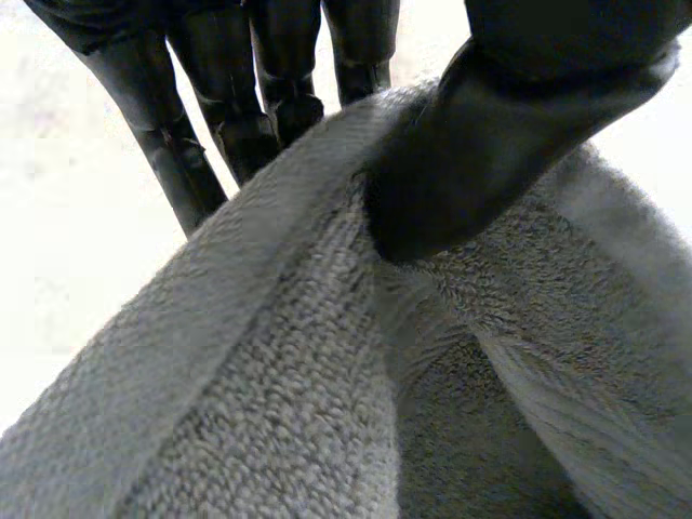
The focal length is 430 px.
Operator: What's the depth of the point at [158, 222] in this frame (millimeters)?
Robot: 513 mm.
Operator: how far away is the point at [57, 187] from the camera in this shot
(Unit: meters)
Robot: 0.47 m.
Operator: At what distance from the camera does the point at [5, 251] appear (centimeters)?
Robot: 46 cm.
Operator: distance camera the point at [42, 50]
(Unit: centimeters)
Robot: 45 cm.
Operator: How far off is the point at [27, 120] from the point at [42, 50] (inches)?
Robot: 3 in.
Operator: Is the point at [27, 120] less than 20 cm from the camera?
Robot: No.
